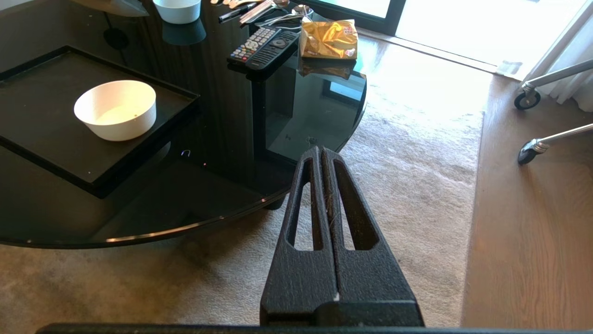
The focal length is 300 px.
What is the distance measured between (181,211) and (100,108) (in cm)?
26.1

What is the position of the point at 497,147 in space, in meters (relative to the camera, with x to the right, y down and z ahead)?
(0.829, -0.086, 1.225)

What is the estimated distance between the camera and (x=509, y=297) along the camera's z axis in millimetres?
834

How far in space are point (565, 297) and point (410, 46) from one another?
140.3cm

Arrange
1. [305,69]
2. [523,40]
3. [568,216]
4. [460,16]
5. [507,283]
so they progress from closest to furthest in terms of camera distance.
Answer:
[305,69] < [507,283] < [568,216] < [523,40] < [460,16]

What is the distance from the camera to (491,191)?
1.072 metres

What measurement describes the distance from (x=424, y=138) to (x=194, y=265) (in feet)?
3.201

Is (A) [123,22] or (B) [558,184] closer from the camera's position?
(A) [123,22]

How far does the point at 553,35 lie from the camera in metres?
1.361

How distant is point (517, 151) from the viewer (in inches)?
48.16

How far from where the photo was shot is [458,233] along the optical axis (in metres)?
0.941

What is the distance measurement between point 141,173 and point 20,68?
0.406 meters

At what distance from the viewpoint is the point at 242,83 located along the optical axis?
627 millimetres

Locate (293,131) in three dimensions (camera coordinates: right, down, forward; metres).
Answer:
(-0.009, -0.067, 0.538)

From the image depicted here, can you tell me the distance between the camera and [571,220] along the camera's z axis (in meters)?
1.024

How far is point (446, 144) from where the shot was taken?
1200mm

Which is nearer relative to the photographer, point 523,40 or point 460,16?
point 523,40
